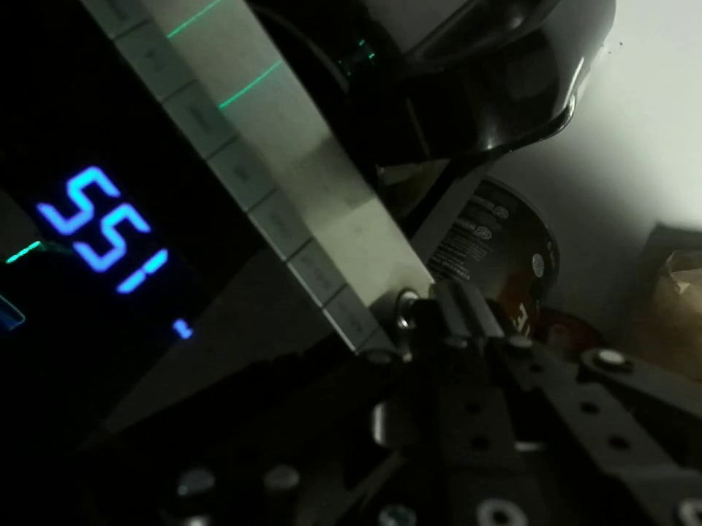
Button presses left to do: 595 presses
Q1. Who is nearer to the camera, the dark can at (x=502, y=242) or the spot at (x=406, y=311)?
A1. spot at (x=406, y=311)

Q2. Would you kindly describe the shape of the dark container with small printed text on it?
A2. It is cylindrical, like a can.

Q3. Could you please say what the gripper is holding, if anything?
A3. Nothing is clearly held

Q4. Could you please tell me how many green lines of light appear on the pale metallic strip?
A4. Two green lines

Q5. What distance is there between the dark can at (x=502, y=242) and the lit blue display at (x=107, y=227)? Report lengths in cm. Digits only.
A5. 31.4

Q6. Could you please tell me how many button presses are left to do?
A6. There are 595 presses left to do.

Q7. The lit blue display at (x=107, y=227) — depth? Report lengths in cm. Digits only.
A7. 11.8

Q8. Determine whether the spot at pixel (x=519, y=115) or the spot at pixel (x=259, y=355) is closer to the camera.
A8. spot at pixel (x=259, y=355)

